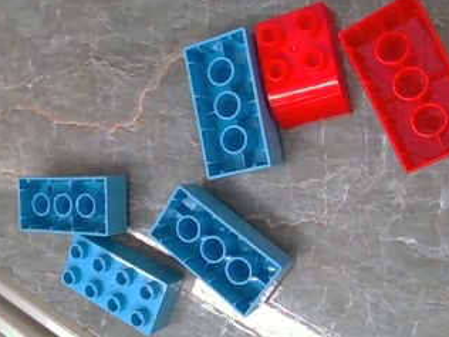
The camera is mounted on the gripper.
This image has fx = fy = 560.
Q1. To carry something from the blue lego at <196, 226> over to the red lego at <415, 87>, which direction in the camera image does the arm travel, right or left?
A1. right

Q2. If the red lego at <415, 87> were shoved to the left across the picture, would it head toward the middle or the edge?
A2. the middle

Q3. If we want the blue lego at <196, 226> and the light blue brick at <108, 272> less likely to touch, which way should the light blue brick at <108, 272> be nudged sideways in the picture, left or right?
A3. left

Q4. After turning the picture upside down, would the blue lego at <196, 226> end up nearer the bottom edge than the red lego at <415, 87>?
A4. no

